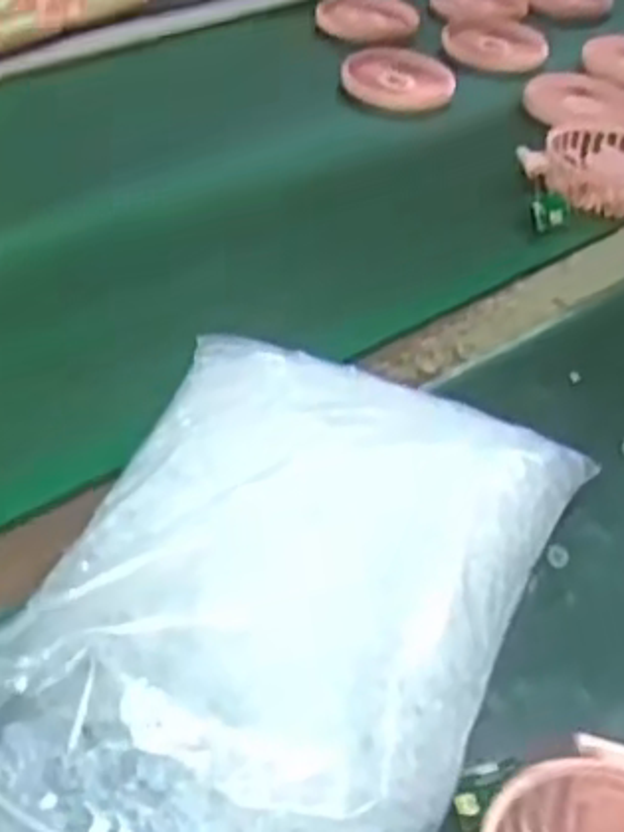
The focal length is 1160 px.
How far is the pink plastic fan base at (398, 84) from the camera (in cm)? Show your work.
Endpoints: (339, 74), (456, 87)
Actual size ≈ 9.4 cm
Size in pixels = √((456 − 339)² + (87 − 74)²) = 118 px
Depth = focal length × actual size ÷ size in pixels = 1160 × 9.4 ÷ 118 = 92.4 cm
